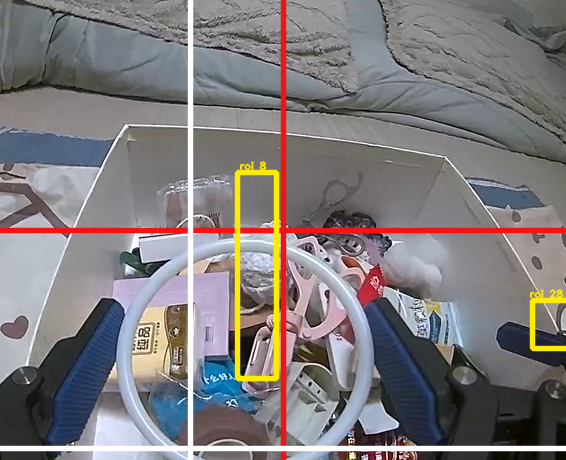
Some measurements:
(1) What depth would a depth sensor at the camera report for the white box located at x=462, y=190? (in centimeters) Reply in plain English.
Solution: In this image, the depth of the white box located at x=462, y=190 is roughly 29.5 centimeters.
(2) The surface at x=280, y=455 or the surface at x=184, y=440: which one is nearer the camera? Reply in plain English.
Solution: From the camera's viewpoint, the closer of the surface at x=280, y=455 and the surface at x=184, y=440 is the surface at x=184, y=440.
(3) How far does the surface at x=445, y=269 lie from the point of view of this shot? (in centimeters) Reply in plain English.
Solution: In this image, the depth of the surface at x=445, y=269 is roughly 31.6 centimeters.
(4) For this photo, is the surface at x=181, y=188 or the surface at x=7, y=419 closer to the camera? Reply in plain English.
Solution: Depth-wise, of the surface at x=181, y=188 and the surface at x=7, y=419, the nearer is the surface at x=7, y=419.
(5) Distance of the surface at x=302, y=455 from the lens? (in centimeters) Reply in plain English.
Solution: In this image, the depth of the surface at x=302, y=455 is roughly 9.2 centimeters.
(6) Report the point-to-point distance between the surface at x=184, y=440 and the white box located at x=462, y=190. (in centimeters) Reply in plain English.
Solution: Measured point to point, the surface at x=184, y=440 and the white box located at x=462, y=190 are 29.5 centimeters apart.
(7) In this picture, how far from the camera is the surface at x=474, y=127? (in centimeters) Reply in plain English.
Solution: The picture puts the surface at x=474, y=127 at a depth of 70.6 centimeters.
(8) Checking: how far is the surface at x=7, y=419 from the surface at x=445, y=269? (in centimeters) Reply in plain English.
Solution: Going straight from the surface at x=7, y=419 to the surface at x=445, y=269 covers 34.2 centimeters.
